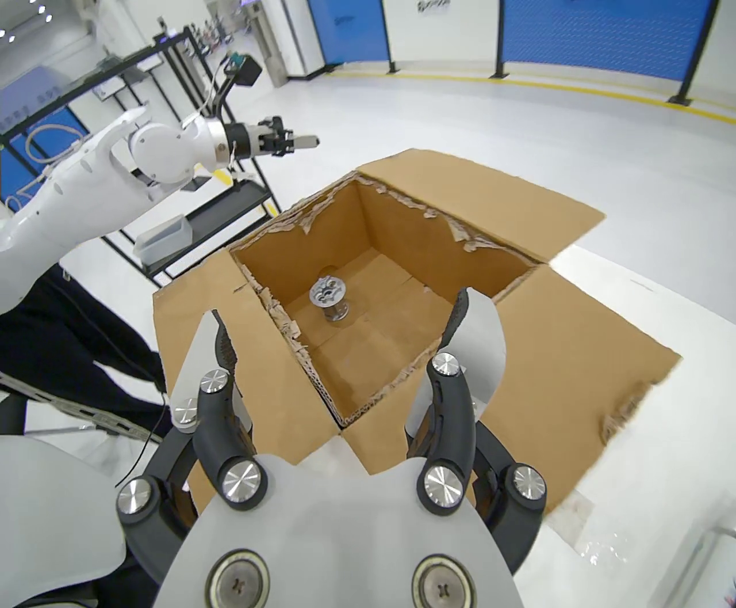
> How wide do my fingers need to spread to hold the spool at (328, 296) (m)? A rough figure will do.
0.05 m
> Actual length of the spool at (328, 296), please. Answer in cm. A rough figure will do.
7 cm
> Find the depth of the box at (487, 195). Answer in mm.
321 mm
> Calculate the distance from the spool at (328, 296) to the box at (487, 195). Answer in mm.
251 mm
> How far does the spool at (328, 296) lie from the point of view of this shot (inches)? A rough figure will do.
16 in
